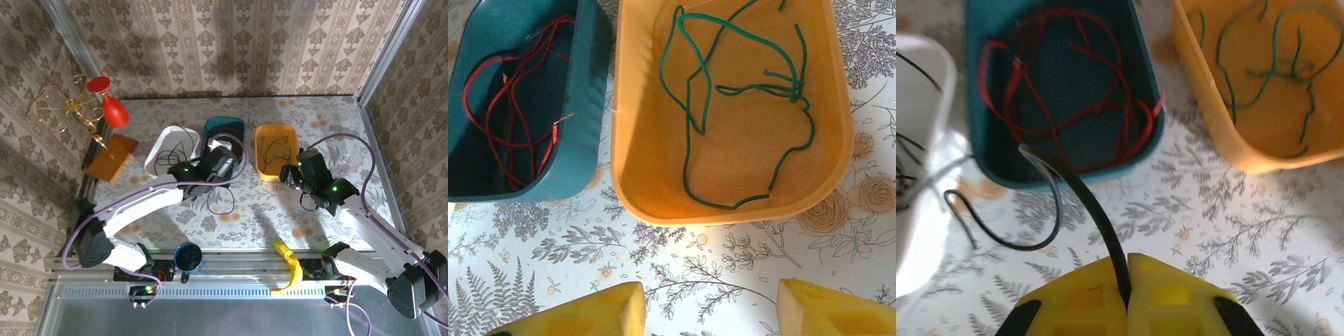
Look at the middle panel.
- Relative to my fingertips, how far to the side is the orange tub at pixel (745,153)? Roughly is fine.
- Taken left-right from the claw, the orange tub at pixel (745,153) is located 0.03 metres right.
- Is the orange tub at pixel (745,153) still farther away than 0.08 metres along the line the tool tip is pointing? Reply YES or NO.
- YES
